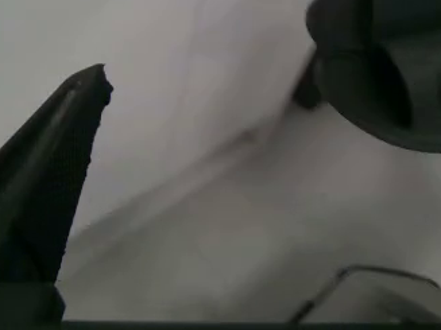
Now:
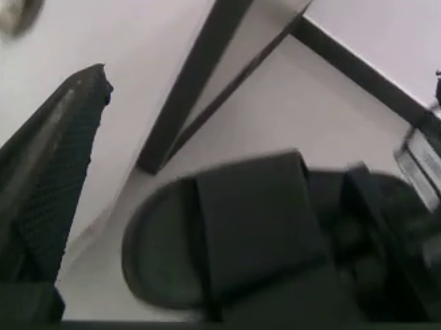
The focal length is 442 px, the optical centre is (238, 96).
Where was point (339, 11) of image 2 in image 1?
out of view
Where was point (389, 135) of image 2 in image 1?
out of view
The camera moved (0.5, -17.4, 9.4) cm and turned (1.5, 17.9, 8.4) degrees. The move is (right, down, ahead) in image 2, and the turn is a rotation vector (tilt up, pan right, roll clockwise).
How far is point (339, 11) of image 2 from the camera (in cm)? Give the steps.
Match in image 1: out of view, so can't triangulate
Depth by eye ~ 133.8 cm
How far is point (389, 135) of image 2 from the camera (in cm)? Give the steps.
Match in image 1: out of view, so can't triangulate
Depth by eye ~ 131.9 cm
